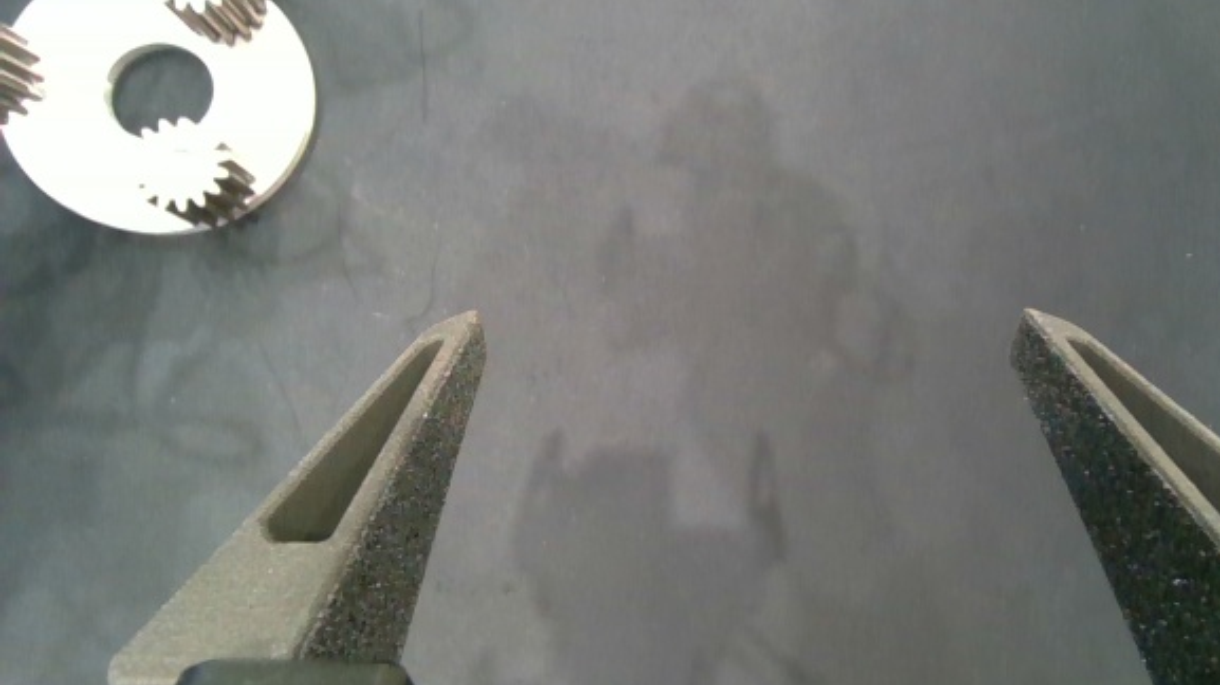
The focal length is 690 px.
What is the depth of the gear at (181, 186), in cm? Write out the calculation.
Physical size ≈ 3.5 cm
Endpoints: (165, 209), (211, 145)
Apparent size = √((211 − 165)² + (209 − 145)²) = 79 px
Distance = focal length × physical size ÷ apparent size = 690 × 3.5 ÷ 79 = 30.6 cm
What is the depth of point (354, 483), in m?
0.09
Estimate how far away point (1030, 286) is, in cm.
38.0
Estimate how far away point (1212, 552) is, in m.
0.08
